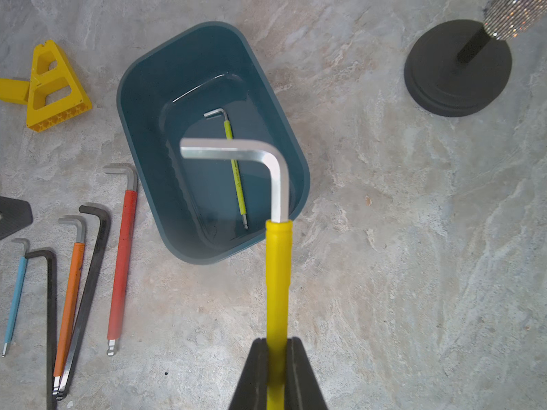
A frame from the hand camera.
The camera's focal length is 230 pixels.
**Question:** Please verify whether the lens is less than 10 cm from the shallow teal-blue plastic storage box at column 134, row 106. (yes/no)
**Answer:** no

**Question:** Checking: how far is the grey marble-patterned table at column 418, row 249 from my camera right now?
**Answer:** about 26.2 cm

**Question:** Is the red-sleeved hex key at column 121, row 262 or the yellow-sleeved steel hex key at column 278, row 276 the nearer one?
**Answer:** the yellow-sleeved steel hex key

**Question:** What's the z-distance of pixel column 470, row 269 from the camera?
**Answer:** about 25.0 cm

